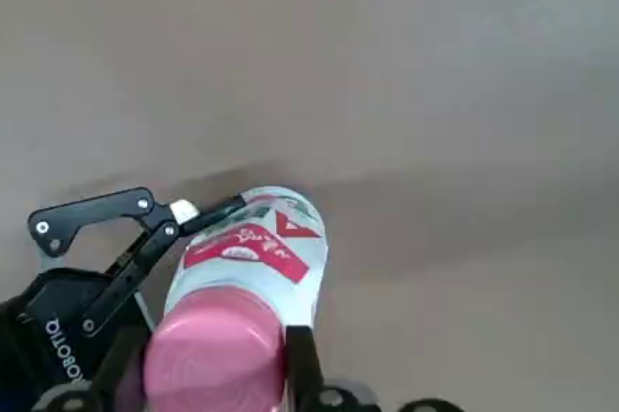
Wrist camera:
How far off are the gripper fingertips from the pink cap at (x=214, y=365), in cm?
1.7cm.
